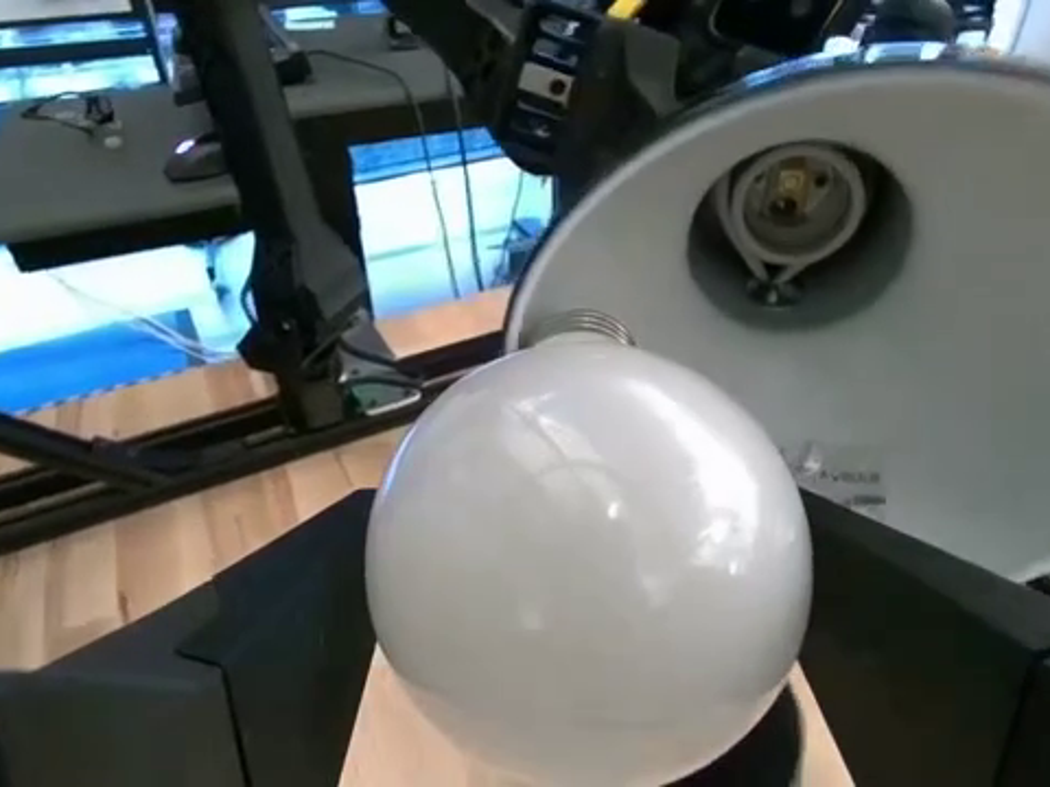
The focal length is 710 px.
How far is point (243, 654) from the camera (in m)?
0.06
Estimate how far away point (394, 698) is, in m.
0.41
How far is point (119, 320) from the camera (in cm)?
237.3
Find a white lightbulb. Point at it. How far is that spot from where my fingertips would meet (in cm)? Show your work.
Where the fingertips would meet: at (583, 518), depth ≈ 10.9 cm
White lightbulb: at (591, 556), depth ≈ 7.6 cm
Forward = object depth - fingertip depth = 7.6 - 10.9 = -3.3 cm
Right of the fingertips ≈ -0.2 cm
Down from the fingertips ≈ -0.1 cm
Straight-line distance = √(forward² + right² + down²) = √((-3.3)² + (-0.2)² + (-0.1)²) = 3.3 cm
